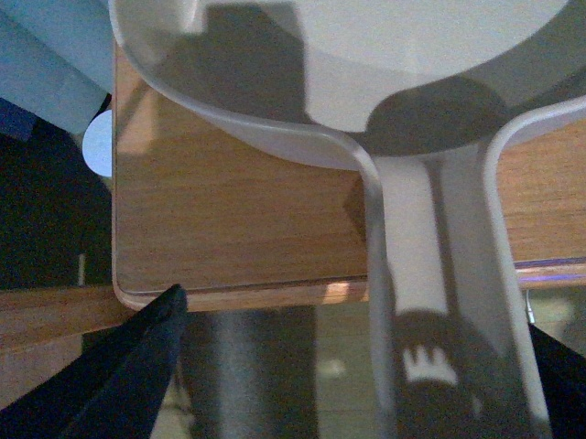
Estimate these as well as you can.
<question>Suppose the gripper picks items starting from the bottom of the frame and working up. Which of the dustpan near x=366, y=64 or the handle near x=430, y=274 does it pick first?</question>
<answer>The handle.</answer>
<question>In 'the handle near x=430, y=274 is ___ the camera than the dustpan near x=366, y=64', which phrase, farther from or closer to, would make the sentence right?</question>
<answer>Closer to.</answer>
<question>With a gradient filter shading the lower part of the frame, which of the handle near x=430, y=274 or the dustpan near x=366, y=64 receives heavier shading?</question>
<answer>The handle.</answer>
<question>First claim: the handle near x=430, y=274 is closer to the camera than the dustpan near x=366, y=64. Second claim: the dustpan near x=366, y=64 is closer to the camera than the handle near x=430, y=274. Which should be accepted, the second claim or the first claim?</question>
<answer>The first claim.</answer>
